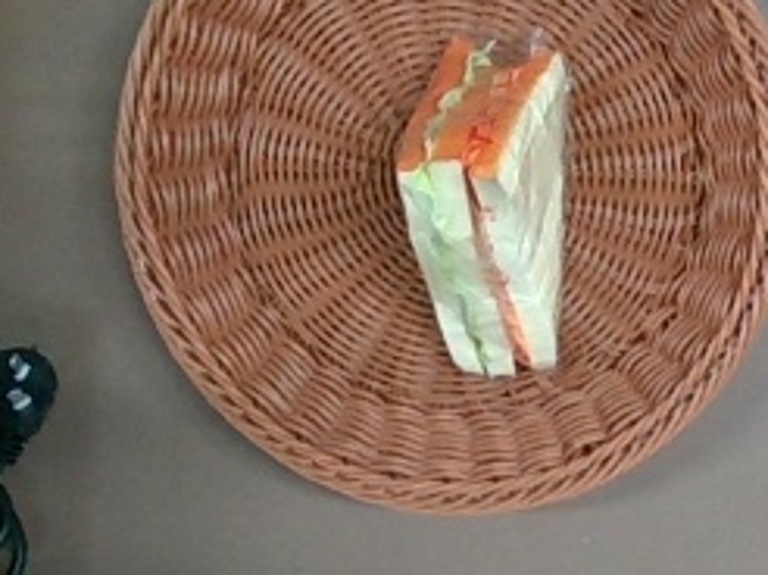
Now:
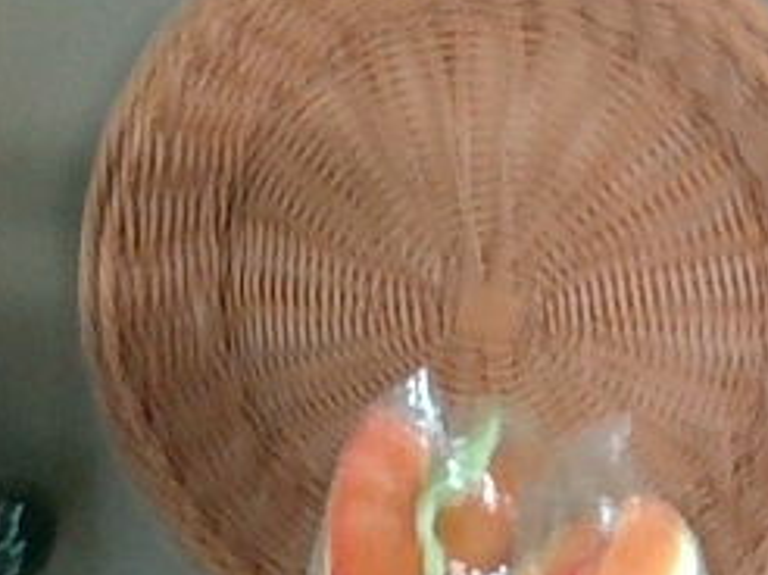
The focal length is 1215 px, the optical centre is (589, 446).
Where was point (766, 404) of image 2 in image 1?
[689, 266]
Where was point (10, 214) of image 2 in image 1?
[38, 101]
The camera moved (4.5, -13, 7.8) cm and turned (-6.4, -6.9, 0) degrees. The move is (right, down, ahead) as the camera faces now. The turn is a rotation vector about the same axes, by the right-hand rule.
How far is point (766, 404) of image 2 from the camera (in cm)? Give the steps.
In image 1: (689, 266)
Lens distortion: small
Corrected for the turn = (689, 266) rotated by (6.4, 6.9, 0) degrees = (843, 120)
Shift in y = 120 - 404 = -284 px
Pixels from centre = 120 - 446 = -326 px
Depth = (focal length * move down - pixels from centre * move ahead) / shift = (1215 * (-13) - (-326) * 7.8) / (-284) = (-15795 - (-2542.8)) / (-284) = -13252.2 / (-284) = 46.7 cm
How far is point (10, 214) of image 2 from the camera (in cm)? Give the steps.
In image 1: (38, 101)
Lens distortion: small
Corrected for the turn = (38, 101) rotated by (6.4, 6.9, 0) degrees = (189, -31)
Shift in y = -31 - 214 = -245 px
Pixels from centre = -31 - 446 = -477 px
Depth = (focal length * move down - pixels from centre * move ahead) / shift = (1215 * (-13) - (-477) * 7.8) / (-245) = (-15795 - (-3720.6)) / (-245) = -12074.4 / (-245) = 49.3 cm
